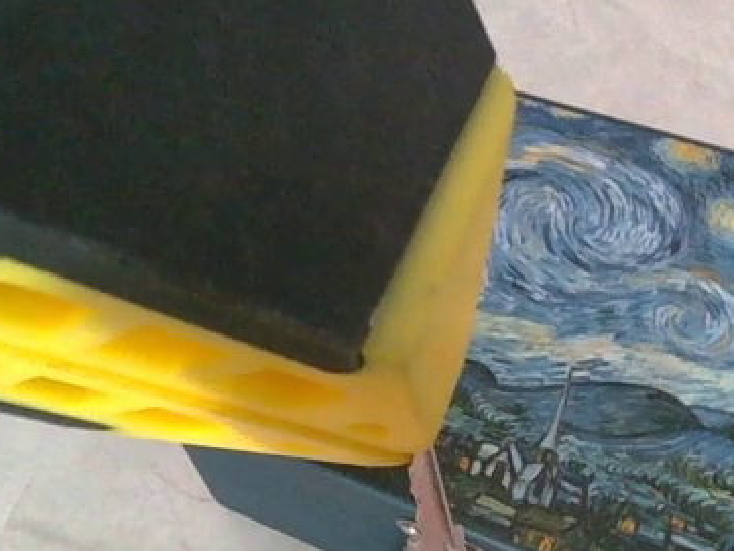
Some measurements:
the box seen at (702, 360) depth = 17.7 centimetres
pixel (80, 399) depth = 7.6 centimetres
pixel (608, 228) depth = 20.2 centimetres
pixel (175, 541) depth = 23.7 centimetres
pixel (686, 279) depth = 19.1 centimetres
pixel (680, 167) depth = 21.2 centimetres
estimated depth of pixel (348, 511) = 18.4 centimetres
